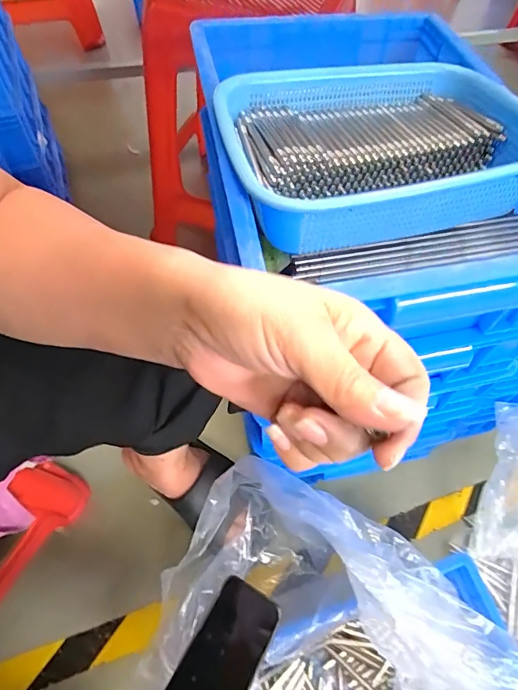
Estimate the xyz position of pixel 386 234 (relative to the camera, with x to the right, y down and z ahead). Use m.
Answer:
(0.109, -0.096, 0.356)

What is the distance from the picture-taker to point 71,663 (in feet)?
2.043

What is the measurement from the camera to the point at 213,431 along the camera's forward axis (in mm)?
754

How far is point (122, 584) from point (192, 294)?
0.600 meters

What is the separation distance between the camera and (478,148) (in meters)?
0.400

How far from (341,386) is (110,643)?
61.6 cm

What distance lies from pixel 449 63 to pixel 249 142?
253 mm

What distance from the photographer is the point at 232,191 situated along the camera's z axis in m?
0.323

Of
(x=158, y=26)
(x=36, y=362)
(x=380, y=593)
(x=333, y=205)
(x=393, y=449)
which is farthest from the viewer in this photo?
(x=158, y=26)

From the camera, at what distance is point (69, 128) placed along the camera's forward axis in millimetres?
1515

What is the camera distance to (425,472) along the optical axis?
731mm

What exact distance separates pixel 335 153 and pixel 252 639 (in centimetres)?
100.1

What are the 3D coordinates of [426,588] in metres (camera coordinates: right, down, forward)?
(0.143, 0.202, 0.386)

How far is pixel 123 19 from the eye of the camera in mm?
1338

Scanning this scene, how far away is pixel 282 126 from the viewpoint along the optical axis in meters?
0.390

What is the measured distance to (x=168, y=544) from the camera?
67.7cm

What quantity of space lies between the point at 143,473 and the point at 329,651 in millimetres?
335

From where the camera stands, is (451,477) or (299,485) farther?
(451,477)

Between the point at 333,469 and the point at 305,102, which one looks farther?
the point at 333,469

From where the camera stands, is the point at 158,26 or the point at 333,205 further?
the point at 158,26

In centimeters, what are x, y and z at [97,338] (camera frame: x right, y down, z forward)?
(-9.2, -0.6, 26.1)

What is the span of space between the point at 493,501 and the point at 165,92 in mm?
801

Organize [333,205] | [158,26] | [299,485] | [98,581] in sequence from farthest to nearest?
[98,581]
[158,26]
[299,485]
[333,205]
